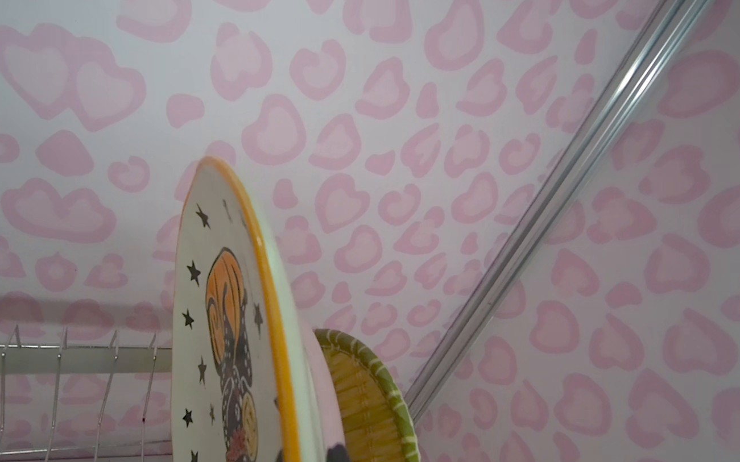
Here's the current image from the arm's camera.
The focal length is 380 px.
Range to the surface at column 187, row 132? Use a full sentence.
From the viewpoint of this photo, the surface at column 187, row 132 is 14.8 in away.
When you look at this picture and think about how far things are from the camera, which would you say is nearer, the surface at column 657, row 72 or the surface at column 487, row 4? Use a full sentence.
From the camera's viewpoint, the closer of the surface at column 657, row 72 and the surface at column 487, row 4 is the surface at column 487, row 4.
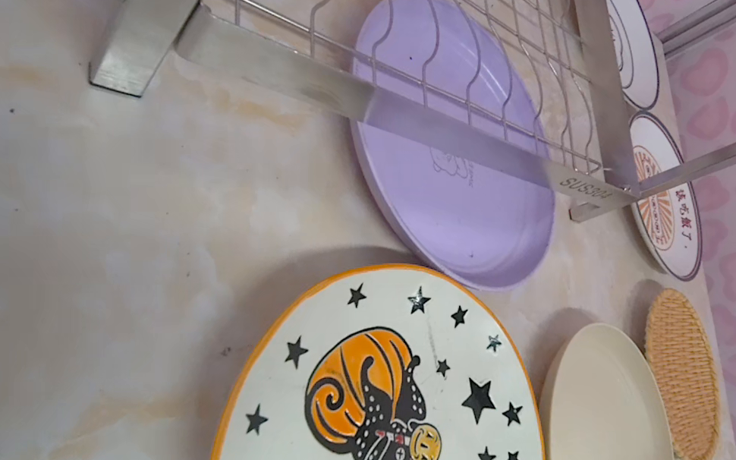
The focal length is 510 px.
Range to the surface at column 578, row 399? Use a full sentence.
From the viewpoint of this photo, the surface at column 578, row 399 is 15.0 in away.
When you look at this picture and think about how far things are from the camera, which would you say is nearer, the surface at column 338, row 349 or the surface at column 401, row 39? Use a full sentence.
From the camera's viewpoint, the closer of the surface at column 338, row 349 and the surface at column 401, row 39 is the surface at column 338, row 349.
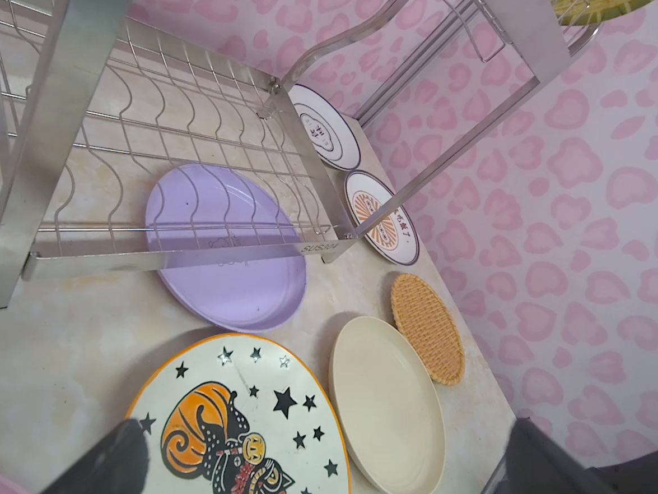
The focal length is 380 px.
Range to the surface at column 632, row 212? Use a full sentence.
From the viewpoint of this photo, the surface at column 632, row 212 is 26.0 in away.
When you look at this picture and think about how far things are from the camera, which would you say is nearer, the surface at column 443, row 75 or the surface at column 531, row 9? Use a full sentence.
From the camera's viewpoint, the closer of the surface at column 443, row 75 and the surface at column 531, row 9 is the surface at column 531, row 9.
